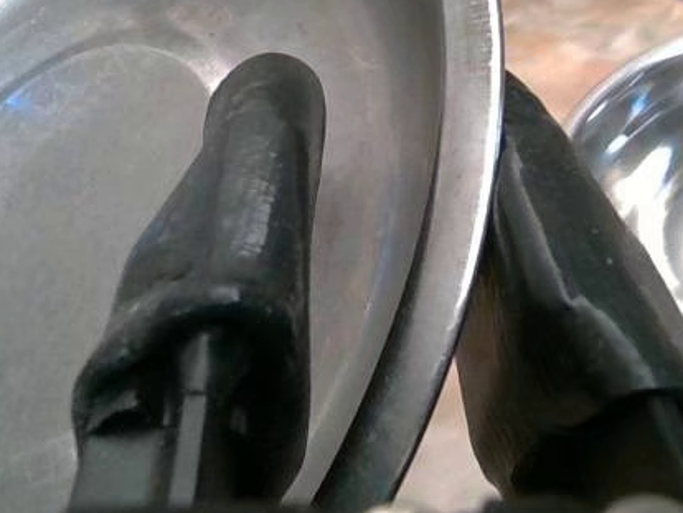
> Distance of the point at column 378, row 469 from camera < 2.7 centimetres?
no
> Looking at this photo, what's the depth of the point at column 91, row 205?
approx. 13.8 centimetres
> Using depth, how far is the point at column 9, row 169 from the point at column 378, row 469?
approx. 13.3 centimetres
